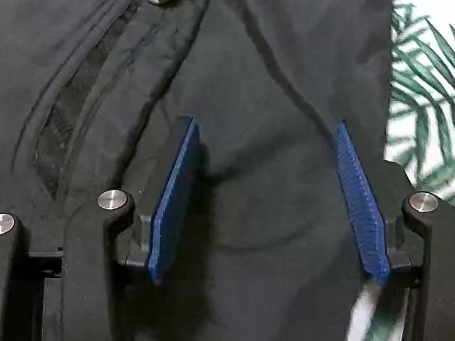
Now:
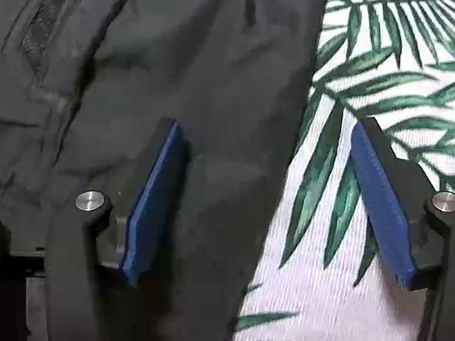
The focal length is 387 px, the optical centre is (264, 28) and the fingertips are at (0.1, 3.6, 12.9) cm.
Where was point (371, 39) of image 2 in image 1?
[441, 149]
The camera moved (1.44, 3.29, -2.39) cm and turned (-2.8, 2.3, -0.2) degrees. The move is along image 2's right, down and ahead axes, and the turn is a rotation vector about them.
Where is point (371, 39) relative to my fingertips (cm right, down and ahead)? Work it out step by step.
Same point in image 1: (441, 149)
Lens distortion: too large to triangulate
Estimated depth ≈ 15.5 cm
Right of the camera = (x − centre x) × depth / focal length = (371 − 264) × 15.5 / 387 = 4.3 cm
Down from the camera = (y − centre y) × depth / focal length = (39 − 28) × 15.5 / 387 = 0.4 cm
From the fingertips = (right, down, depth) − fingertips = (4.3, 0.4, 15.5) − (0.1, 3.6, 12.9) = (4.2, -3.2, 2.6) cm
Between the fingers? no
